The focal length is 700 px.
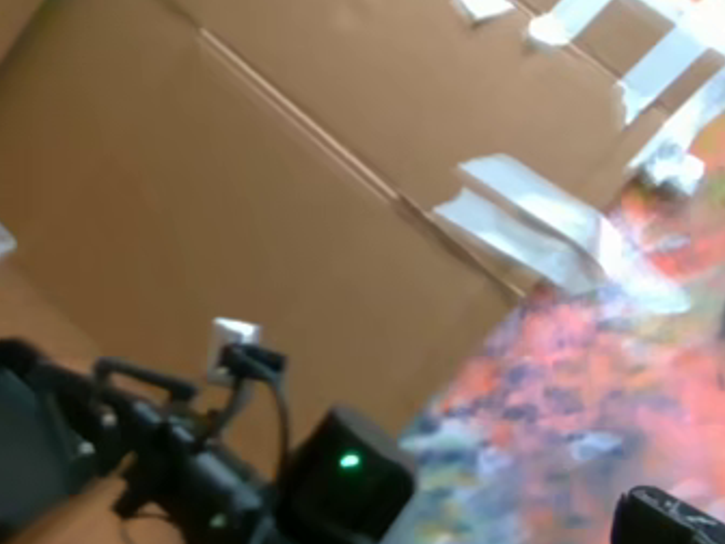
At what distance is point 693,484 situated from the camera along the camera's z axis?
3.228 feet

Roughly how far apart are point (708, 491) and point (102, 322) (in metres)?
0.869

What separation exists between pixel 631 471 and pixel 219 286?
2.021 feet

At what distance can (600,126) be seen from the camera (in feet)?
3.167

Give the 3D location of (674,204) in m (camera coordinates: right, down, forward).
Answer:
(0.403, -0.089, 0.966)

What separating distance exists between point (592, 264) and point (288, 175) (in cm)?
42.8

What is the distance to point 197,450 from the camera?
41.8cm

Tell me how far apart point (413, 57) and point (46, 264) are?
0.615 meters

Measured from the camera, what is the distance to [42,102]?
3.261ft

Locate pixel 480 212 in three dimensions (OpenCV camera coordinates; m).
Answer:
(0.156, -0.081, 0.977)

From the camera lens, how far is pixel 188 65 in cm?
97.9

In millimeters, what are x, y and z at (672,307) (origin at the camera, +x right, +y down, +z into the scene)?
(403, 46, 974)

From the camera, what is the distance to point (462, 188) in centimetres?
97.6

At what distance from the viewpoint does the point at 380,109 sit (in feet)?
3.195

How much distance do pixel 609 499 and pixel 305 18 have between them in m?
0.778

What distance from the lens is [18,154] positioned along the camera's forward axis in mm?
1003

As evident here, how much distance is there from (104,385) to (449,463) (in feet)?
2.224

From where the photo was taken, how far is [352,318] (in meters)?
0.991
